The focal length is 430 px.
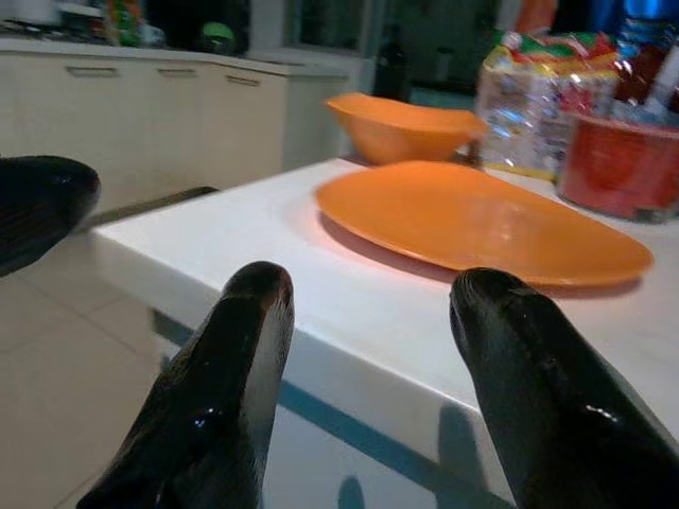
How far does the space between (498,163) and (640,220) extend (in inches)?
7.13

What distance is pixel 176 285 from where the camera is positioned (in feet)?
0.746

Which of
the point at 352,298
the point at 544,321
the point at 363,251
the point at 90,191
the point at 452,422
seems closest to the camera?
the point at 544,321

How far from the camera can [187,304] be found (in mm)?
228

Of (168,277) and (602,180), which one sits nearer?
(168,277)

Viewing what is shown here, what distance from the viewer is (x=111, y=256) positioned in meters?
0.247

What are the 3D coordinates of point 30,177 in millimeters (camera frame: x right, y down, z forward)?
(-82, -19, 114)

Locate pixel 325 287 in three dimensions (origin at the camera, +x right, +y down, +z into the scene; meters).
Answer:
(-0.007, 0.020, 0.230)

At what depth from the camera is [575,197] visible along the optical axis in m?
0.435

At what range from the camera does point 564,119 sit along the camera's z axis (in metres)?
0.493

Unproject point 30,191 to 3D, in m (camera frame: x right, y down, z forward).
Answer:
(-0.081, -0.015, 0.113)

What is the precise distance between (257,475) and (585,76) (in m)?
0.552

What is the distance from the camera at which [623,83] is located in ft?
1.562

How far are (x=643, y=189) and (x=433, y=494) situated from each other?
34.8cm

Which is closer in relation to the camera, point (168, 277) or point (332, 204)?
point (168, 277)

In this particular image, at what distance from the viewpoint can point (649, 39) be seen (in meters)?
0.546

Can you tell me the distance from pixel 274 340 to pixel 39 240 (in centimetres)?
8.0

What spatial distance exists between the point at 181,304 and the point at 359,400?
0.108 meters

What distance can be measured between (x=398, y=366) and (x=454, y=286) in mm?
88

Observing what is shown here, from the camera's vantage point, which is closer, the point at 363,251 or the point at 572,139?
the point at 363,251

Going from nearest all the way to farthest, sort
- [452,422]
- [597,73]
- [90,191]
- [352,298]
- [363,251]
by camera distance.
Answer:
[90,191]
[452,422]
[352,298]
[363,251]
[597,73]

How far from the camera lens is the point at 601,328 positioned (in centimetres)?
22.3

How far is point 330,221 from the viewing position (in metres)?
0.317
